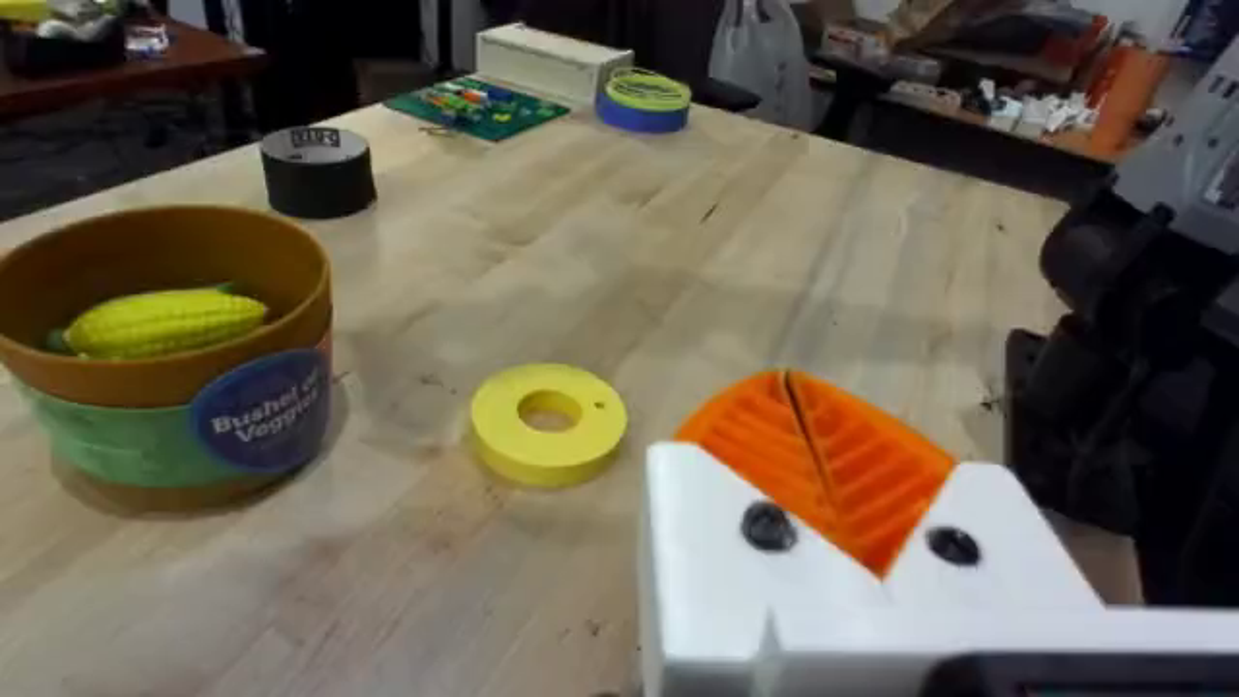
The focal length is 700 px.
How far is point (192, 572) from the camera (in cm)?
31.0
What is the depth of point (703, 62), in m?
1.59
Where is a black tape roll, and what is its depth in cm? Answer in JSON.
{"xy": [316, 157], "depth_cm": 56.9}
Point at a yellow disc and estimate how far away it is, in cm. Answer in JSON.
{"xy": [544, 457], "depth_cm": 37.2}
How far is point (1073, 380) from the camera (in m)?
0.42
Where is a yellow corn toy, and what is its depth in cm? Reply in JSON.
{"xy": [144, 326], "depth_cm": 33.4}
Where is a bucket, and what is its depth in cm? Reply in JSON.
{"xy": [204, 417], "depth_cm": 29.4}
